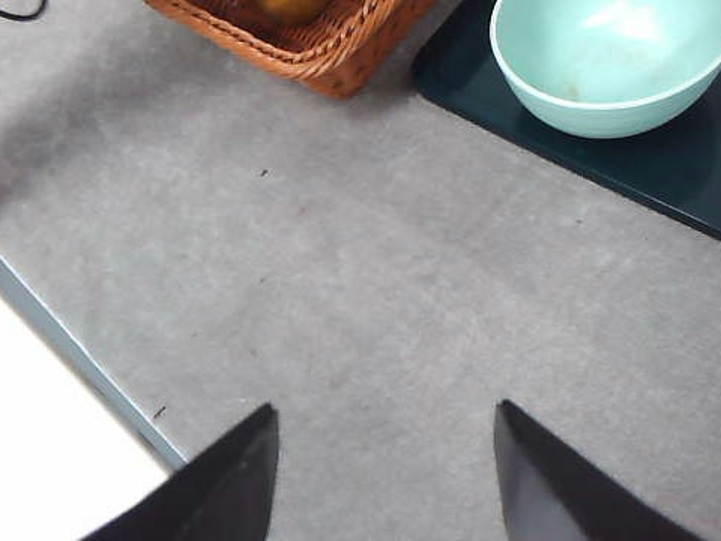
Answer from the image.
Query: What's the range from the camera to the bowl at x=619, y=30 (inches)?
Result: 15.3 inches
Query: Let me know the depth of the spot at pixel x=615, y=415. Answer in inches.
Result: 12.1 inches
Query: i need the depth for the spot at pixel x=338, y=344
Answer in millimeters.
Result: 365 millimeters
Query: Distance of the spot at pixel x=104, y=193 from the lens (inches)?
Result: 18.5 inches
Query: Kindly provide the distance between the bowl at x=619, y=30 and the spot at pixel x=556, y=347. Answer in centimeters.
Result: 19.4 centimeters
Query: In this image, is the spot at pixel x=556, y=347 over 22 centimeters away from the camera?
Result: yes
